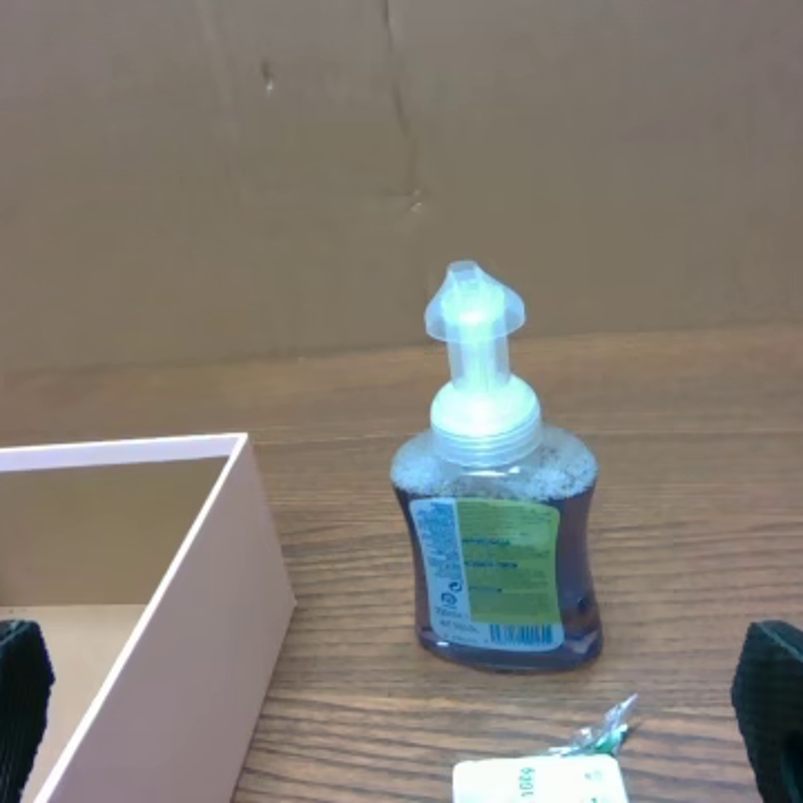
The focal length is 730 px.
the box at (x=103, y=538) separation from fingertips:
31.4 cm.
